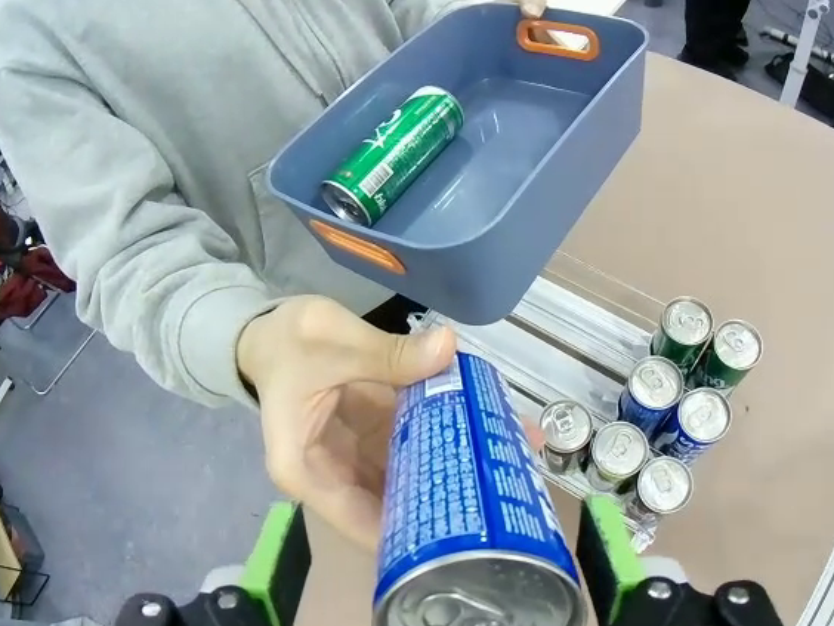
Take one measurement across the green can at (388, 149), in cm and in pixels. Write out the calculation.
Real span ≈ 4.9 cm
Opposite edges: (373, 134), (417, 177)
Apparent span = √((417 - 373)² + (177 - 134)²) = 62 px
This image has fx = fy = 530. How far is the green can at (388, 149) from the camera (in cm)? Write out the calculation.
Distance = focal length · real span / apparent span = 530 · 4.9 / 62 = 41.9 cm
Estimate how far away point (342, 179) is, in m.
0.381
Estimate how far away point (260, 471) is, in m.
1.600
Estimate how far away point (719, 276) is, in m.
0.637
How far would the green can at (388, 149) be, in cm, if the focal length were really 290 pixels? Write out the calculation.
Distance = focal length · real span / apparent span = 290 · 4.9 / 62 = 22.9 cm
